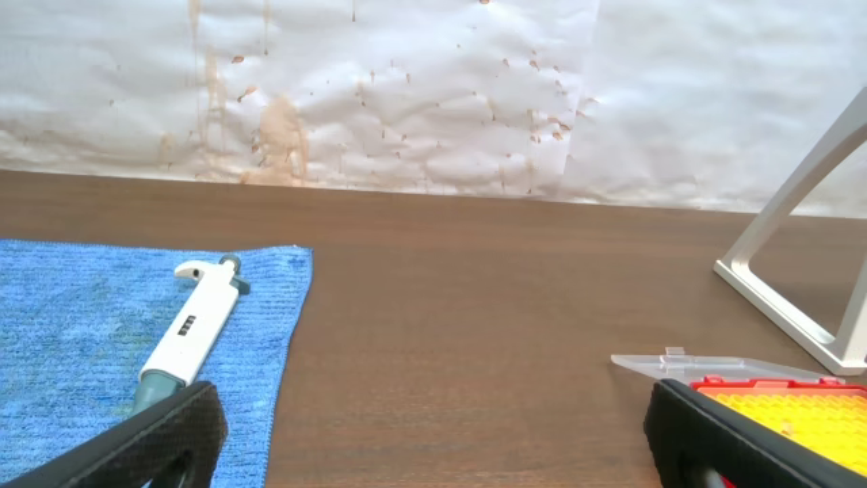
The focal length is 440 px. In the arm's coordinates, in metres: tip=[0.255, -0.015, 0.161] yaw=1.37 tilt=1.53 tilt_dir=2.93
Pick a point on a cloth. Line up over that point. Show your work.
Cloth: pixel (81, 326)
Going straight down, the gripper lands: below the picture
Error right in the picture ≈ -0.258 m
Error up in the picture ≈ 0.179 m
Picture right, in the arm's axes = (cos(yaw), sin(yaw)) = (cos(1.37), sin(1.37)) = (0.199, 0.980)
Picture up, in the arm's axes = (-sin(yaw), cos(yaw)) = (-0.980, 0.199)
Move = error right * picture right + error up * picture up = -0.258 * (0.199, 0.980) + 0.179 * (-0.980, 0.199) = (-0.227, -0.217) m
Target = tip + move = (0.255, -0.015) + (-0.227, -0.217) = (0.028, -0.232) m
Length of the move = sqrt((-0.227)^2 + (-0.217)^2) = 0.314 m
Already lined up (within 0.02 m)? 0.314 >= 0.02, so no
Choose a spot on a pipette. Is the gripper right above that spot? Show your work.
Pipette: pixel (190, 336)
Going straight down, the gripper lands: below the picture
Error right in the picture ≈ -0.160 m
Error up in the picture ≈ 0.160 m
Picture right, in the arm's axes = (cos(yaw), sin(yaw)) = (cos(1.37), sin(1.37)) = (0.199, 0.980)
Picture up, in the arm's axes = (-sin(yaw), cos(yaw)) = (-0.980, 0.199)
Move = error right * picture right + error up * picture up = -0.160 * (0.199, 0.980) + 0.160 * (-0.980, 0.199) = (-0.189, -0.125) m
Target = tip + move = (0.255, -0.015) + (-0.189, -0.125) = (0.066, -0.140) m
Length of the move = sqrt((-0.189)^2 + (-0.125)^2) = 0.227 m
Lined up (within 0.02 m)? 0.227 >= 0.02, so no
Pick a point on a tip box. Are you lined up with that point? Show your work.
Tip box: pixel (759, 393)
Going straight down, the gripper lands: below the picture
Error right in the picture ≈ 0.217 m
Error up in the picture ≈ 0.141 m
Picture right, in the arm's axes = (cos(yaw), sin(yaw)) = (cos(1.37), sin(1.37)) = (0.199, 0.980)
Picture up, in the arm's axes = (-sin(yaw), cos(yaw)) = (-0.980, 0.199)
Move = error right * picture right + error up * picture up = 0.217 * (0.199, 0.980) + 0.141 * (-0.980, 0.199) = (-0.095, 0.241) m
Target = tip + move = (0.255, -0.015) + (-0.095, 0.241) = (0.160, 0.226) m
Length of the move = sqrt((-0.095)^2 + 0.241^2) = 0.259 m
Lined up (within 0.02 m)? 0.259 >= 0.02, so no
